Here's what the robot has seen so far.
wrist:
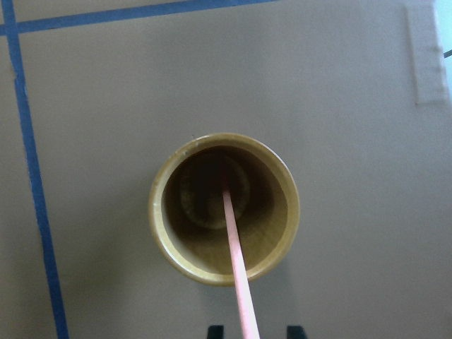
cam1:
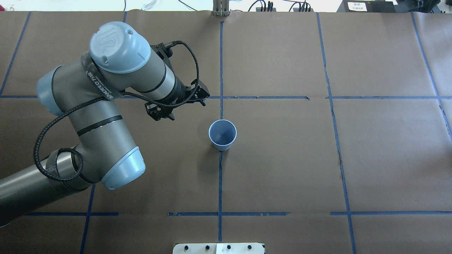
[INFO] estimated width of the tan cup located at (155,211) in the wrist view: 81 mm
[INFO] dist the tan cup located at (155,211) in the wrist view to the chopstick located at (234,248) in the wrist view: 49 mm
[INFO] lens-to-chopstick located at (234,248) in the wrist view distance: 185 mm
